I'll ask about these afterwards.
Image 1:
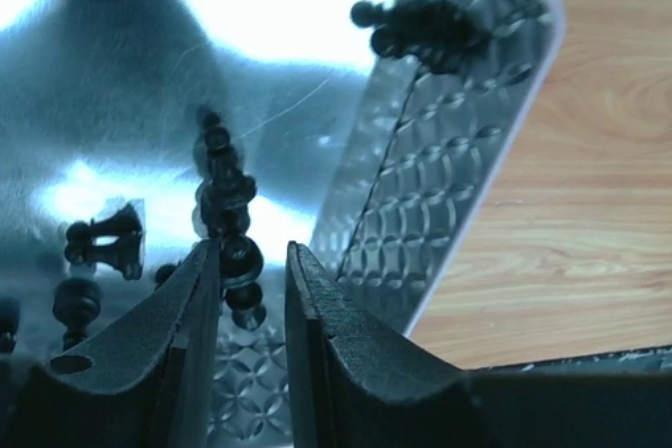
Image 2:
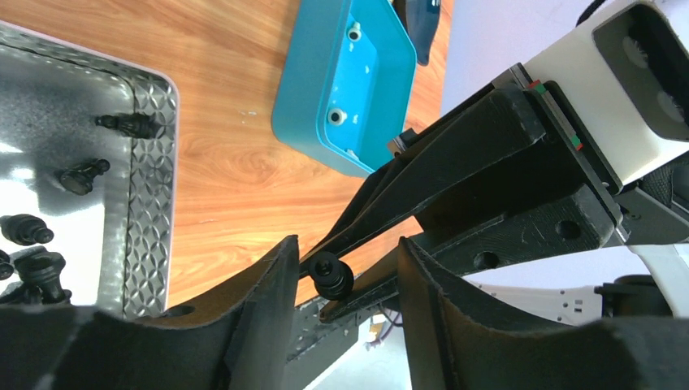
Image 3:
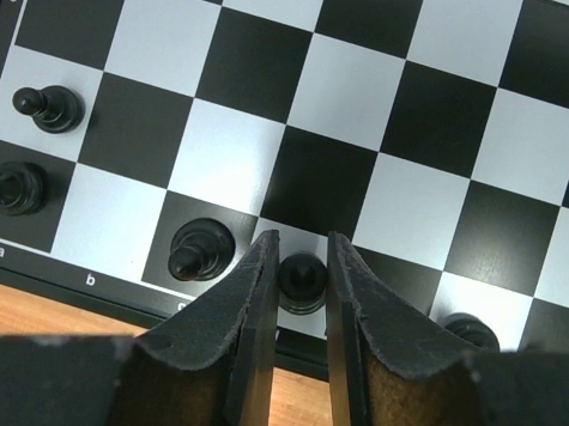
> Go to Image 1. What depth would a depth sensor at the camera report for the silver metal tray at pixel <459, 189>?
Seen from the camera, the silver metal tray at pixel <459, 189> lies at a depth of 6.0 inches.
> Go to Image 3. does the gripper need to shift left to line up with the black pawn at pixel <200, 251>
Yes
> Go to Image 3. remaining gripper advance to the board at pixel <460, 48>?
The board at pixel <460, 48> lies ahead of the gripper tips, along the gripper axis, by 2.4 inches.
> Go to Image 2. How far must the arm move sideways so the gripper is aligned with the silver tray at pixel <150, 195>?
To line the gripper up with the silver tray at pixel <150, 195>, it needs to move 4.8 inches to the left.
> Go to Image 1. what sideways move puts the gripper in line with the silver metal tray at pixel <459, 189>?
Measured sideways from the fingers, the position of the silver metal tray at pixel <459, 189> is 2.2 inches to the right.
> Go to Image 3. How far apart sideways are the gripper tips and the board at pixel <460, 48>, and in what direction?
The arm's lateral step to align the jaws with the board at pixel <460, 48> is 2.0 inches to the right.
